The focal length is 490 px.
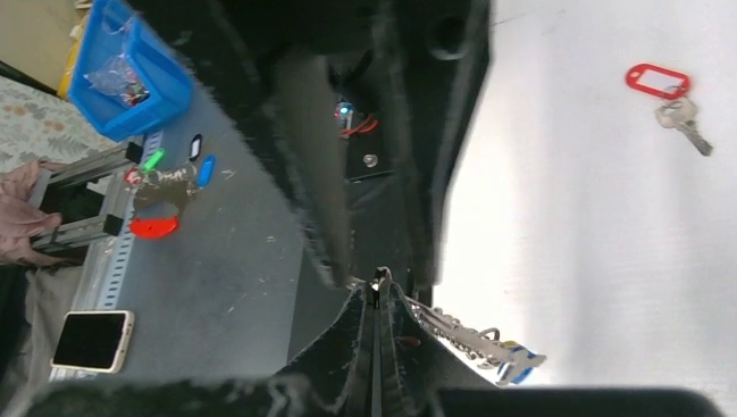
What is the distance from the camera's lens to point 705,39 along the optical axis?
370 millimetres

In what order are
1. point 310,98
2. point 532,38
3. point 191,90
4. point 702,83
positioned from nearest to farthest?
point 310,98
point 702,83
point 532,38
point 191,90

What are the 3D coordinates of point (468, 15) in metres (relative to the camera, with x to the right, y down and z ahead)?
(0.020, -0.039, 0.100)

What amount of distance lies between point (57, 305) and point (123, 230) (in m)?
0.267

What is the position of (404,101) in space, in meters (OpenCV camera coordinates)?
(0.009, -0.025, 0.116)

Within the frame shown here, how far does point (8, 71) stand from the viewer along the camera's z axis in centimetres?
216.6

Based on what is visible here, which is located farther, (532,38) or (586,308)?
(532,38)

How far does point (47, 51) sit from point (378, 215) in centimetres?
246.6

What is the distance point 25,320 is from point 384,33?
1.034 metres

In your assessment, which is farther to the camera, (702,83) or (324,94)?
(702,83)

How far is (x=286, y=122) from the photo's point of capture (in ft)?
0.407

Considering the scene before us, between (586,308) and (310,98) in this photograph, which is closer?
(310,98)

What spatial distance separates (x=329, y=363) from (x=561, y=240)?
32.5 cm

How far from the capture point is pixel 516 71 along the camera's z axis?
1.498 ft

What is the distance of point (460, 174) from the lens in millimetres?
446

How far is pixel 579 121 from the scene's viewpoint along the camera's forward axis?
40.1cm

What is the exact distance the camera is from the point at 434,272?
150 millimetres

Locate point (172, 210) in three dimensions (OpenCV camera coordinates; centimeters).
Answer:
(-27.0, 0.4, 68.2)

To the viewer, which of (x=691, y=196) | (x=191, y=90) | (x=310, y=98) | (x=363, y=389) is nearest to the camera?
(x=363, y=389)

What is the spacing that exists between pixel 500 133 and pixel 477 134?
22mm

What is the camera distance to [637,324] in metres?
0.319

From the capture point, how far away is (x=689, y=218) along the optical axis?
0.327 m

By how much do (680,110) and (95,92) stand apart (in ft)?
2.575
